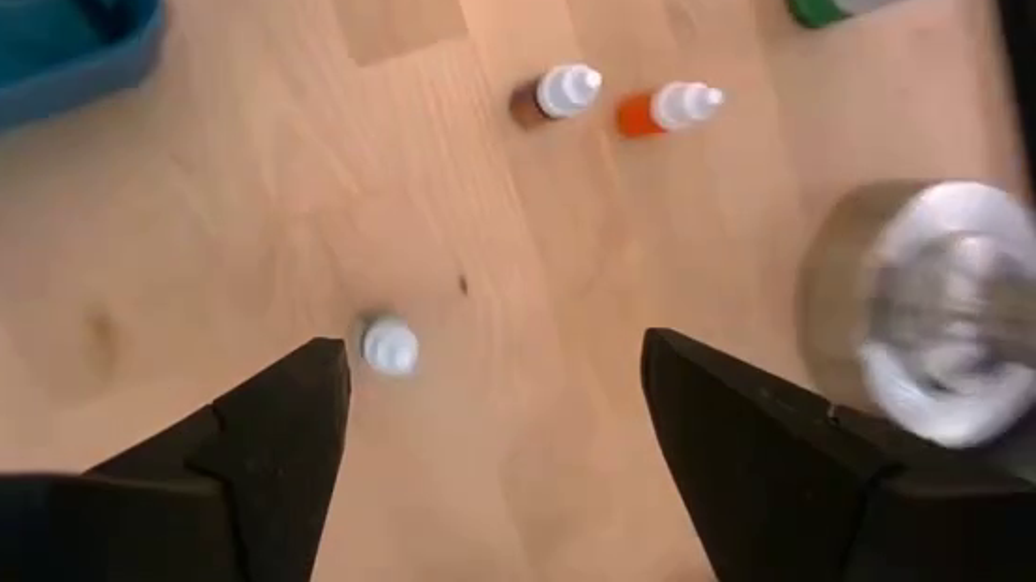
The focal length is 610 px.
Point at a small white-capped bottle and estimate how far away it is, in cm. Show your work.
Location: (388, 345)
Endpoints: (362, 340), (417, 351)
Span in the image = √((417 - 362)² + (351 - 340)²) = 56 px
Physical span ≈ 2.0 cm
Depth = focal length × physical span / span in the image = 610 × 2.0 / 56 = 21.8 cm
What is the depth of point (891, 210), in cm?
28.6
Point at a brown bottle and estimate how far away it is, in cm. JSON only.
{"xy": [560, 92], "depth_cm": 21.3}
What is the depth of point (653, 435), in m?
0.269
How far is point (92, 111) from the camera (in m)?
0.199
